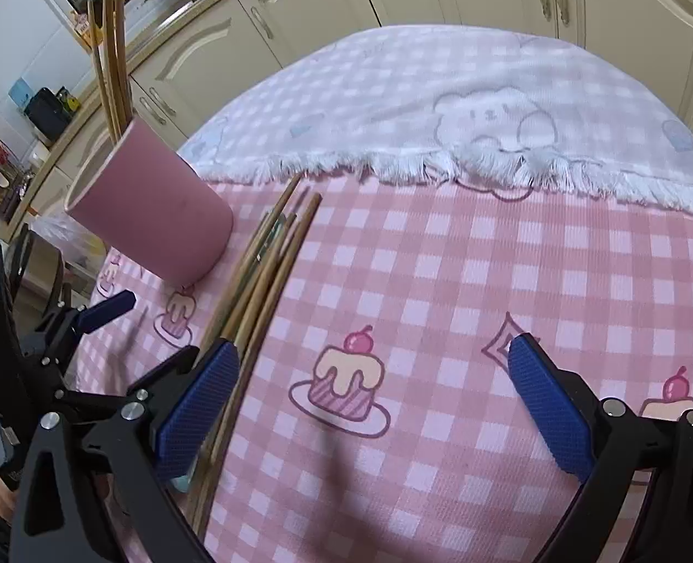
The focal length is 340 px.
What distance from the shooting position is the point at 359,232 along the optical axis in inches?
7.53

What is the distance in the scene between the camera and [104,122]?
2.750ft

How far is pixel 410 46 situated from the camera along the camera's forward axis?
248mm

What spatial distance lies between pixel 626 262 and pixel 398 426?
0.13m

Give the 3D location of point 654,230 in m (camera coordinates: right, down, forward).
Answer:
(0.152, -0.020, 0.115)

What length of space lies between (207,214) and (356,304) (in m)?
0.13

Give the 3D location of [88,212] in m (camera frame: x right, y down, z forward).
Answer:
(-0.156, -0.035, 0.156)

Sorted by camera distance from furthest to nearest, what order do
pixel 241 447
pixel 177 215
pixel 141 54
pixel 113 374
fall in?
1. pixel 141 54
2. pixel 113 374
3. pixel 177 215
4. pixel 241 447

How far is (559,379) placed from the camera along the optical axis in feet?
0.26

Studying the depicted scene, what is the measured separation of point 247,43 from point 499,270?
117.1 cm

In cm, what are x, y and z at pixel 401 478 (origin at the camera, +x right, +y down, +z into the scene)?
(2.2, 8.7, 12.9)

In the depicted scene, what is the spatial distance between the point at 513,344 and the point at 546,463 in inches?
2.25

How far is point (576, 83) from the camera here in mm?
162

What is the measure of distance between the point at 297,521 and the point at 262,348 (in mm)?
98

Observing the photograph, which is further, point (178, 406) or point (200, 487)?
point (200, 487)

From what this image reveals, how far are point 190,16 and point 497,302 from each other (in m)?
1.18

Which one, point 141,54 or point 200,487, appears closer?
point 200,487

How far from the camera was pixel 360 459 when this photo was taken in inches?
5.52

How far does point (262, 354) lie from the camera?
186mm

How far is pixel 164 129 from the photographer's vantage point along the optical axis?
982mm

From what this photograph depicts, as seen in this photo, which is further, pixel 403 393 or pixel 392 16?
pixel 392 16

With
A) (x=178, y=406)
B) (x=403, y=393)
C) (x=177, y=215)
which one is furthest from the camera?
(x=177, y=215)

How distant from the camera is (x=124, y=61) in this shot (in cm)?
13.6
